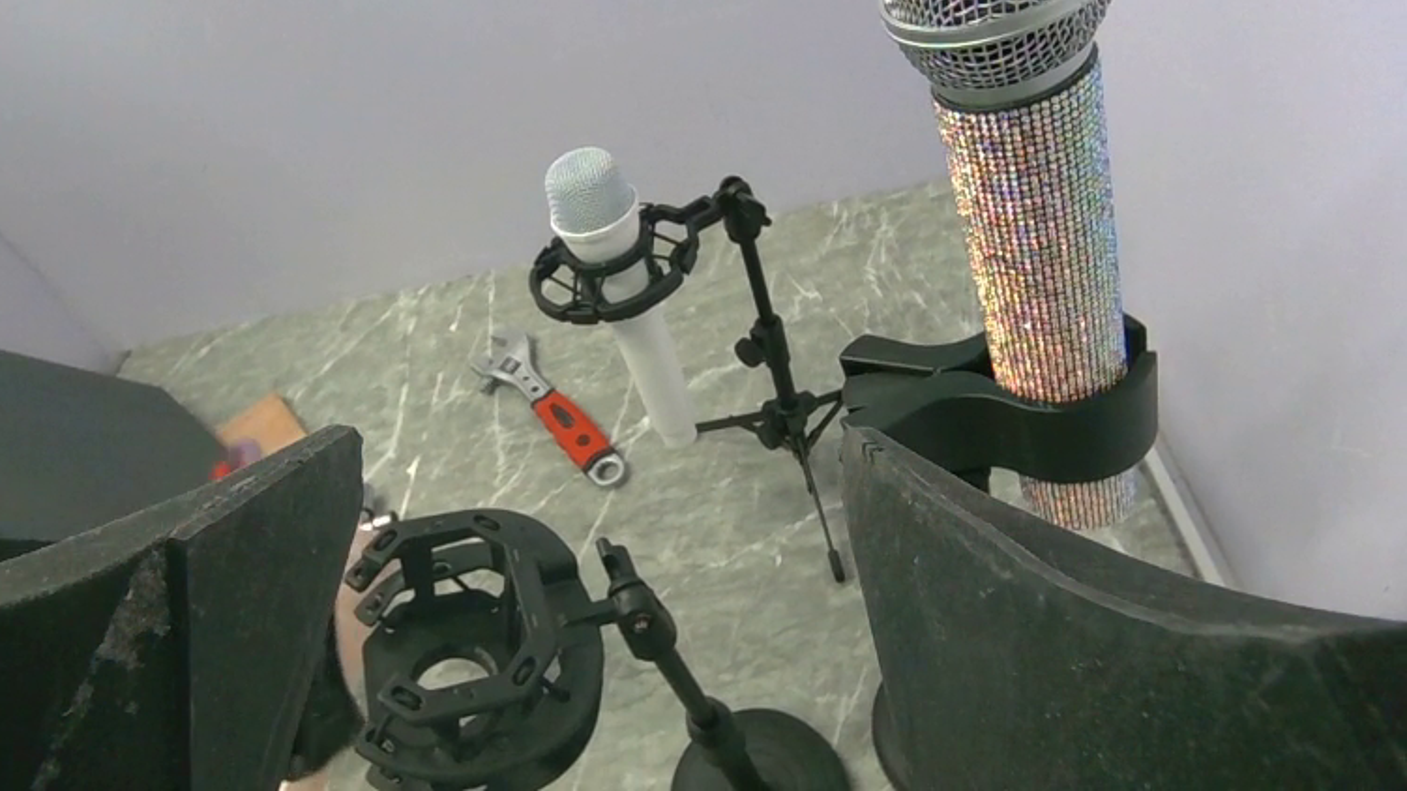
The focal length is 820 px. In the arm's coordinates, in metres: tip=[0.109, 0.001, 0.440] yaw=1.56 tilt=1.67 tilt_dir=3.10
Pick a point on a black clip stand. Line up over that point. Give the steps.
Black clip stand: pixel (1018, 407)
Where the gripper would land: below the picture
Error right in the picture: about 0.101 m
Error up in the picture: about 0.077 m
Picture right, in the arm's axes = (cos(yaw), sin(yaw)) = (cos(1.56), sin(1.56)) = (0.011, 1.000)
Picture up, in the arm's axes = (-sin(yaw), cos(yaw)) = (-1.000, 0.011)
Move = error right * picture right + error up * picture up = 0.101 * (0.011, 1.000) + 0.077 * (-1.000, 0.011) = (-0.076, 0.102) m
Goal = tip + move = (0.109, 0.001) + (-0.076, 0.102) = (0.033, 0.103) m
Distance to move = sqrt((-0.076)^2 + 0.102^2) = 0.127 m
Lined up already (within 0.02 m)? 0.127 >= 0.02, so no
